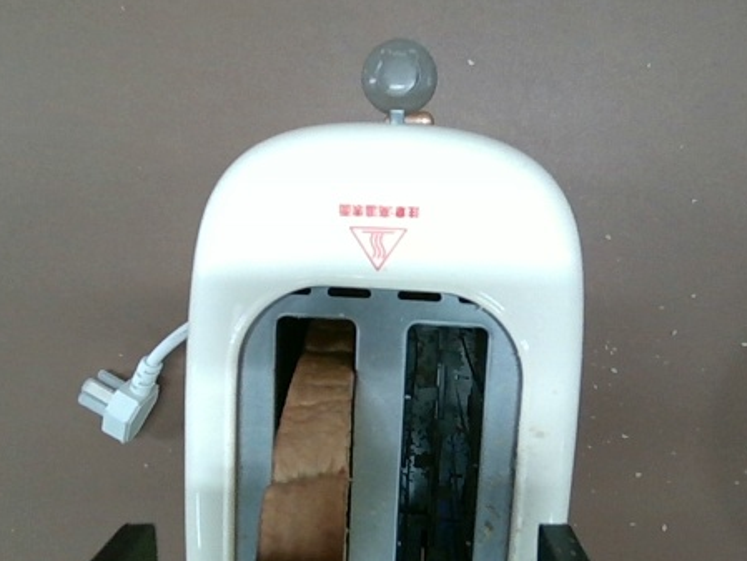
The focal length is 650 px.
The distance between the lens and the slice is one hundred forty millimetres.
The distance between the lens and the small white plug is three hundred forty-eight millimetres.
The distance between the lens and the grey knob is two hundred three millimetres.
